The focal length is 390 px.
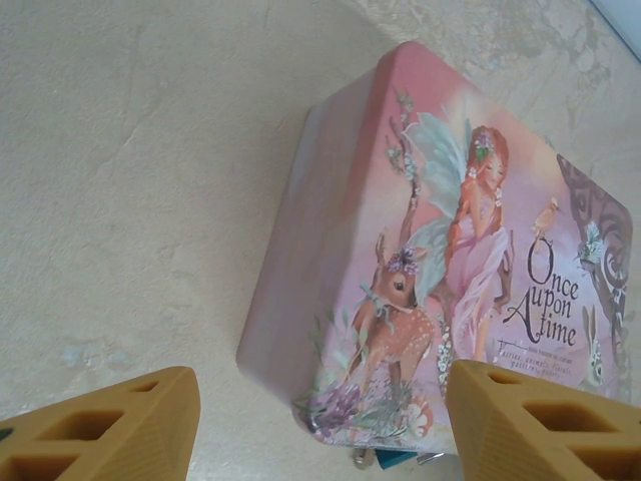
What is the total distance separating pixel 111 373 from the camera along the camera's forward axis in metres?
0.187

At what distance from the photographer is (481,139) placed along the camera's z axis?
20.0 cm

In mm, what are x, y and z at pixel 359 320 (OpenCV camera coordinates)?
(17, 33, 157)

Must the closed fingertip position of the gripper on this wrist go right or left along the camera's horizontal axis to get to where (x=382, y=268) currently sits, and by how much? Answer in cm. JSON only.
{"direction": "right", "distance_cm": 2.7}

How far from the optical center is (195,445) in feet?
0.674

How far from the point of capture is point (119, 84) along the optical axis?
7.58 inches

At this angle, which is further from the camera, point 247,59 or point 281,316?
point 247,59

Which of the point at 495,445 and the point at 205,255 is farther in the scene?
the point at 205,255

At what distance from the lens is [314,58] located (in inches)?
9.88

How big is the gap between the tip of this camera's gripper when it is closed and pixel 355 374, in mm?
67

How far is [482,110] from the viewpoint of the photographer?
7.92 inches

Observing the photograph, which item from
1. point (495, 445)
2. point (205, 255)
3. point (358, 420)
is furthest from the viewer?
point (205, 255)

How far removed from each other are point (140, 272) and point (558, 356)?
24.1 centimetres

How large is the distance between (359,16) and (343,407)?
0.251 metres

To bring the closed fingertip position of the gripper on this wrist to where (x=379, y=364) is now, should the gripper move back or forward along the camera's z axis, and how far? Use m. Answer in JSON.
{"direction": "forward", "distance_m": 0.068}

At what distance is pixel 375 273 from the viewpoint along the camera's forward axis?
6.38 inches

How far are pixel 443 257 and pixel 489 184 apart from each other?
0.051 metres

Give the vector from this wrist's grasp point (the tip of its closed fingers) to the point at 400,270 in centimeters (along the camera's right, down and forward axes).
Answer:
(3.6, -2.0, 7.6)

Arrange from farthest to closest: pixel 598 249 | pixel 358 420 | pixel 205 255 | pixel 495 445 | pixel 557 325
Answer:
pixel 598 249, pixel 557 325, pixel 205 255, pixel 358 420, pixel 495 445

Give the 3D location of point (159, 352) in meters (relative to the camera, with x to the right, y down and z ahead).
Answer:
(-0.080, 0.058, 0.198)

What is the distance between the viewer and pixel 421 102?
17.8cm

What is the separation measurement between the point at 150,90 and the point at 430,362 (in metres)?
0.192

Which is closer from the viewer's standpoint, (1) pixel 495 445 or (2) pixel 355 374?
(1) pixel 495 445

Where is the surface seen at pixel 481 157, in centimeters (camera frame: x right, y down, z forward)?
(8.5, -4.1, 20.0)

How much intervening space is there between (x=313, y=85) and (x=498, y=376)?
0.704 feet

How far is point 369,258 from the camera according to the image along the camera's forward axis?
0.161m

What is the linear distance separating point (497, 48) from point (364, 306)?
12.25 inches
